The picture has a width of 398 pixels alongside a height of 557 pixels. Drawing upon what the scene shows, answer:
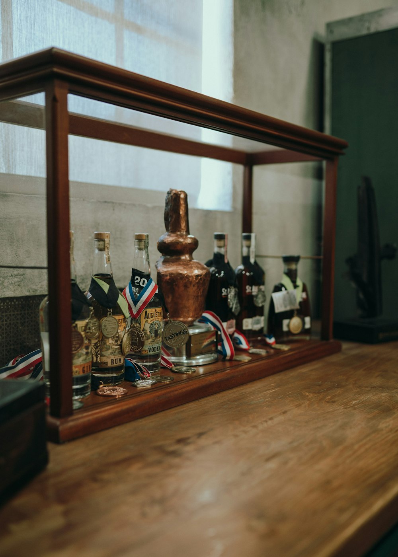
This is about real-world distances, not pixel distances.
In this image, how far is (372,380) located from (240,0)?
1315 mm

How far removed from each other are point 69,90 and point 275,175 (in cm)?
95

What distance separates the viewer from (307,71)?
207 centimetres

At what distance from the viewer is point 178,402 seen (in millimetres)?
938

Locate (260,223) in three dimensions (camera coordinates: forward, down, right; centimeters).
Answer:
(166, -18, 20)

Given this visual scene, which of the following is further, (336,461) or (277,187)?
(277,187)

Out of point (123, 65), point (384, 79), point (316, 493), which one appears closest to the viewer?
point (316, 493)

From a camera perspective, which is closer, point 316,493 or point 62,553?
point 62,553

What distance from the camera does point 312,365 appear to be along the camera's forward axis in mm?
1279

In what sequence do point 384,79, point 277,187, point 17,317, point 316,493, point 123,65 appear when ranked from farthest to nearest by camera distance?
point 384,79, point 277,187, point 123,65, point 17,317, point 316,493

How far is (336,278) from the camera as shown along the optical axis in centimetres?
209

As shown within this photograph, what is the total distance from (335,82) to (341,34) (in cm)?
19

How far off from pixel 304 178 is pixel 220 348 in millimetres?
677

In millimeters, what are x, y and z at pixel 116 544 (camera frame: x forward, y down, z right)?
(515, 266, -82)

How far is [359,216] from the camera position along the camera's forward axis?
168 centimetres

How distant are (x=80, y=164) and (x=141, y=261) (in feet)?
1.24

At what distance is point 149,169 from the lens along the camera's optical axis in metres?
1.45

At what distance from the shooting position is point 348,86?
2.05 m

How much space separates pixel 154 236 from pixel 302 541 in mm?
1007

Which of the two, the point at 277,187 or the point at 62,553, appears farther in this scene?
the point at 277,187

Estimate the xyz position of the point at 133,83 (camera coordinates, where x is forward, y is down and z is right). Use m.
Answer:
(0.84, -0.32, -0.11)

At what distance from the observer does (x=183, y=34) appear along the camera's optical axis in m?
1.53

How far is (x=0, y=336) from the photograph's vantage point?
1.03m
